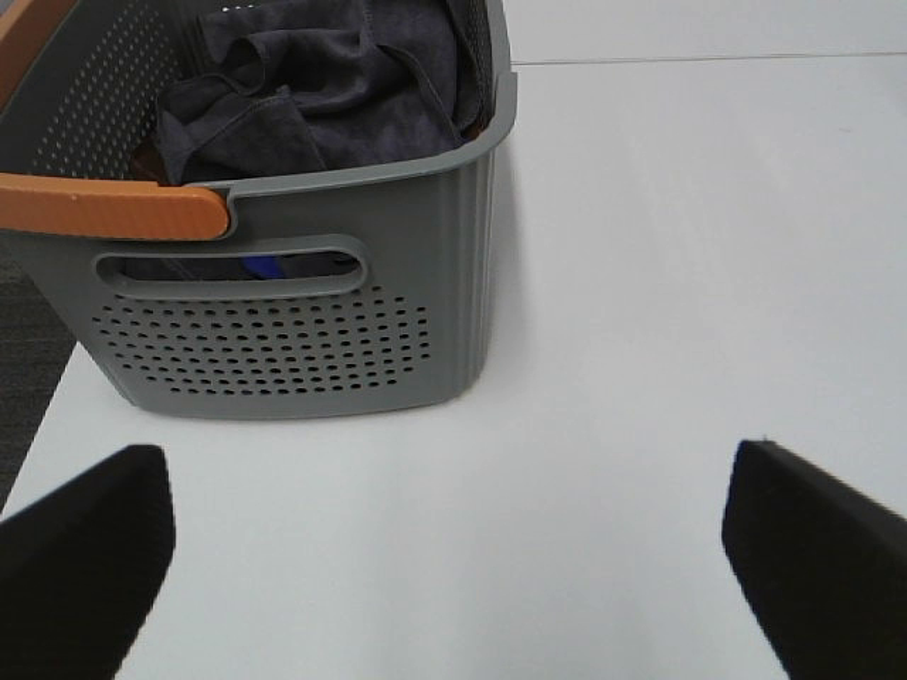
### How far are you from the orange handle? Measure from the fingertips.
Options: 8.6 inches | 13.5 inches | 21.1 inches | 33.1 inches
8.6 inches

### Along the gripper's forward direction, how far do the fingertips have left to the grey perforated basket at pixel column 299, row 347?
Options: 2.5 inches | 17.5 inches | 9.2 inches | 4.8 inches
9.2 inches

### Determine the left-right offset of the grey perforated basket from the fingertips.
Options: 3.0 inches to the left | 3.0 inches to the right
3.0 inches to the left

